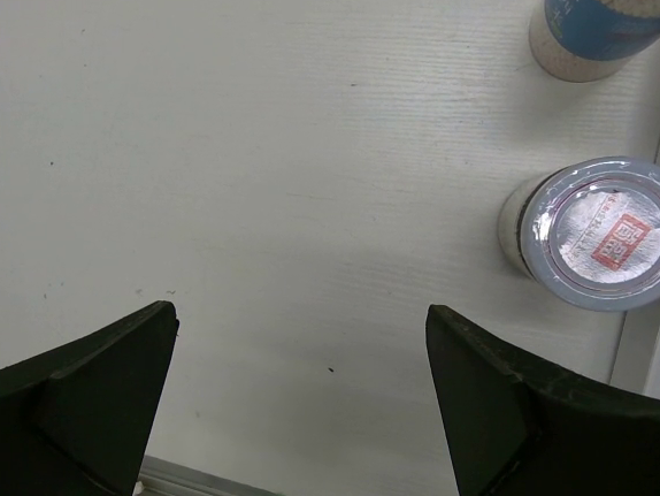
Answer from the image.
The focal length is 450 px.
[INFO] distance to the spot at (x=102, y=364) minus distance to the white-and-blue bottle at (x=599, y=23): -90 millimetres
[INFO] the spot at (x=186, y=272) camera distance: 332 millimetres
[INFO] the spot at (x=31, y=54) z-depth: 351 millimetres
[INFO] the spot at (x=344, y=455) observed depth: 314 millimetres
